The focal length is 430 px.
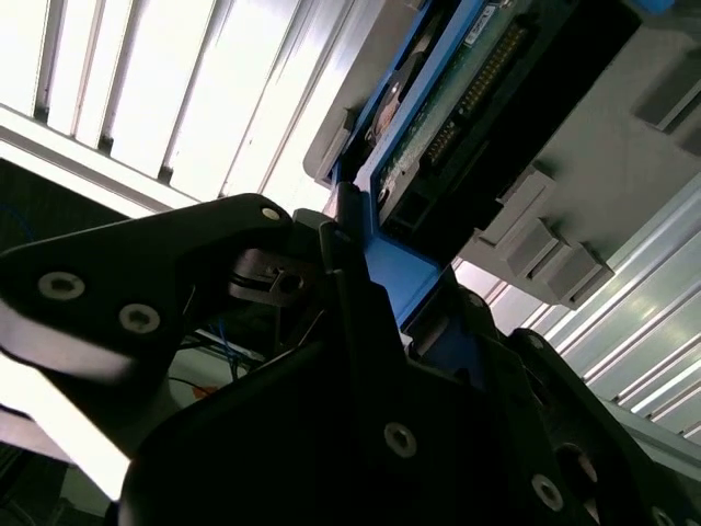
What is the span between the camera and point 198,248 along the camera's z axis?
0.09 meters

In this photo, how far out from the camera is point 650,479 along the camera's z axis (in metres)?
0.09

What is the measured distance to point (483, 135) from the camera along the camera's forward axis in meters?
0.11

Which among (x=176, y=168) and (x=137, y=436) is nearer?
(x=137, y=436)

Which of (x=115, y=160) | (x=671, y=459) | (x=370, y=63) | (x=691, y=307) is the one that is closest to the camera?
(x=370, y=63)

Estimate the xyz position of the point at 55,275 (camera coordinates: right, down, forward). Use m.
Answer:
(-0.046, 0.002, 0.068)

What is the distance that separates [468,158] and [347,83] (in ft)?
0.50

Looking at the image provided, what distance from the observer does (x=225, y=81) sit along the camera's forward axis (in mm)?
249

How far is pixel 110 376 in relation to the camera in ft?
0.21

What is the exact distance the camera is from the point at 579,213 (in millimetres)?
271

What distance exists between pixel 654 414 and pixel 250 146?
39.9 cm

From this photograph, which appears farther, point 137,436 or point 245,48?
point 245,48

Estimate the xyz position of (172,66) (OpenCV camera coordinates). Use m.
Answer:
(-0.101, -0.112, 0.246)

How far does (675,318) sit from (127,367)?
373mm

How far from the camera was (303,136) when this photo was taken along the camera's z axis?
0.864ft

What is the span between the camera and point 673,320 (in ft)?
1.04

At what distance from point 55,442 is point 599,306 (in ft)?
1.11

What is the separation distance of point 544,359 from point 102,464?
10.1 centimetres

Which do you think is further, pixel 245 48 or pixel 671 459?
pixel 671 459

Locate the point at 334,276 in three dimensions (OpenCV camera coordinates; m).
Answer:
(-0.003, 0.003, 0.094)

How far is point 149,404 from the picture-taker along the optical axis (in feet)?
0.22

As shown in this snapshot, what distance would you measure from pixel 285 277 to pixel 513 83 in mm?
71

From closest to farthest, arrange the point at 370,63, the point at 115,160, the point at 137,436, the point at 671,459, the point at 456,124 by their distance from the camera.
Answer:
1. the point at 137,436
2. the point at 456,124
3. the point at 370,63
4. the point at 115,160
5. the point at 671,459
